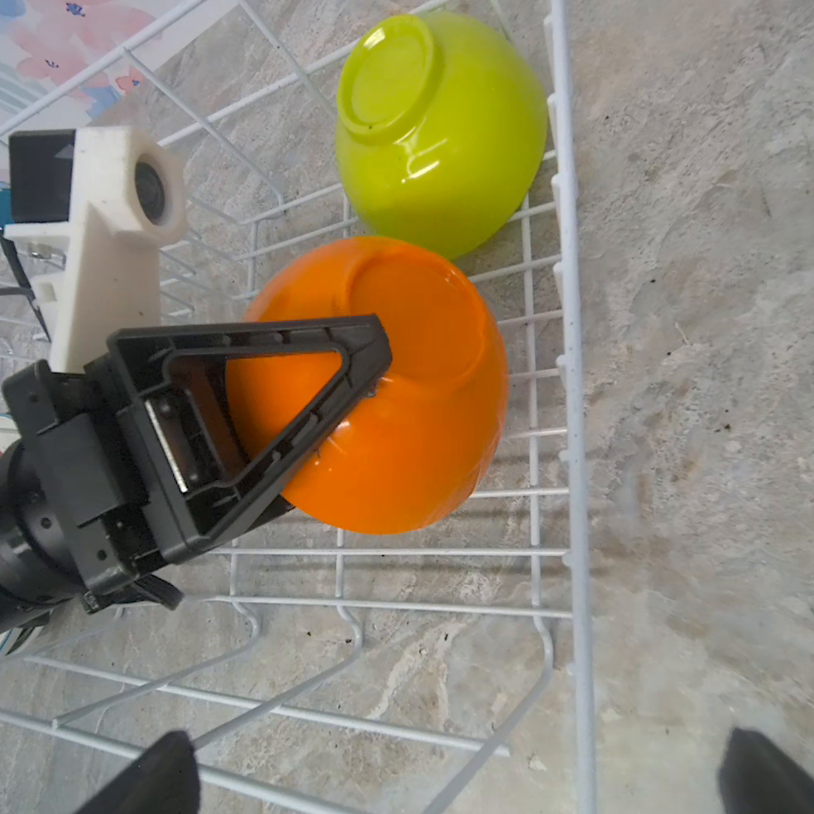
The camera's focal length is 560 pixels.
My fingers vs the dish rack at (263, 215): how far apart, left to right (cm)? 13.3 centimetres to the left, more or less.
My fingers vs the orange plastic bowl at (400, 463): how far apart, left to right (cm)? 2.0 centimetres to the left, more or less.
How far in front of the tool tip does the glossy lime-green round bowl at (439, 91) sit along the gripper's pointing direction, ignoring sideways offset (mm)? Approximately 215 millimetres.
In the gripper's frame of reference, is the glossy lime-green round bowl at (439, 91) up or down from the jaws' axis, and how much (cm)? Shift 10.7 centimetres up.
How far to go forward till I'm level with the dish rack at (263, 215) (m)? The dish rack at (263, 215) is 0.358 metres ahead.
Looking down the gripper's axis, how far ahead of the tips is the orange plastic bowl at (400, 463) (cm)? It's 11.9 centimetres.
